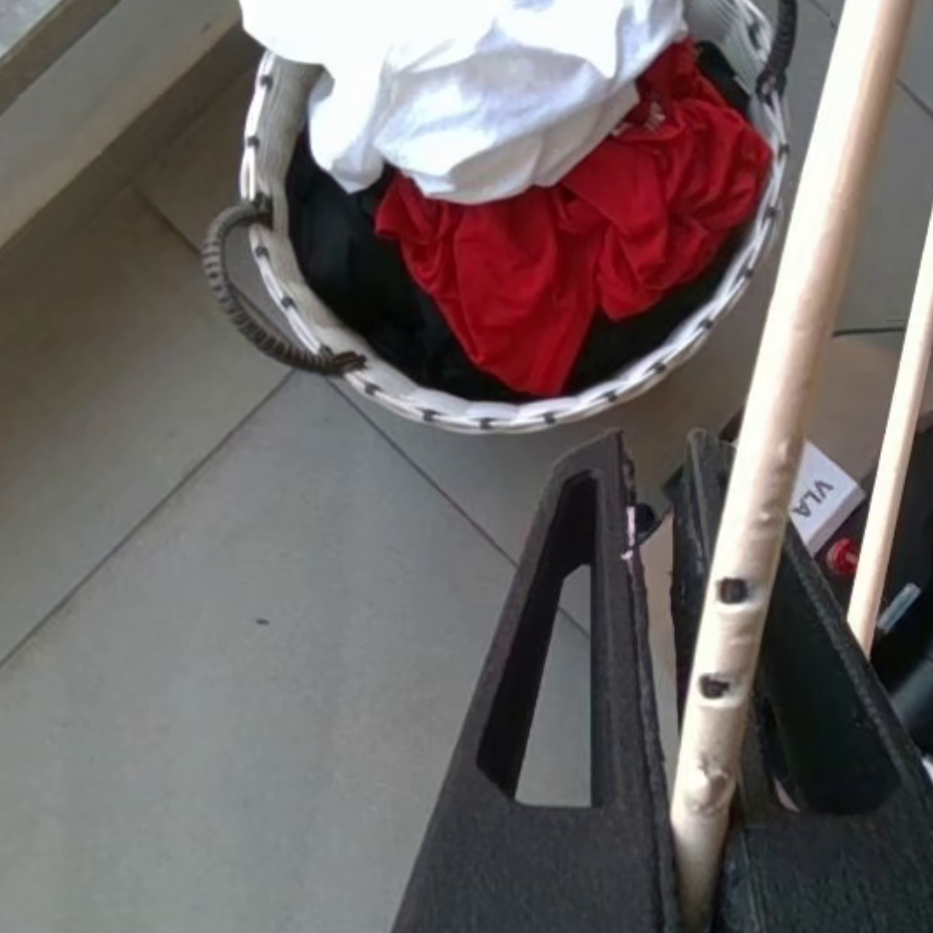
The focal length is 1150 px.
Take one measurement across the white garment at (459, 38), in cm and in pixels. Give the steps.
Physical size ≈ 26.5 cm
Endpoints: (257, 38), (677, 38)
Size in the image = 677 - 257 = 420 px
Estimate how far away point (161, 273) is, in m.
1.068
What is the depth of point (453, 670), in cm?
105.5
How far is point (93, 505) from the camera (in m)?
1.058
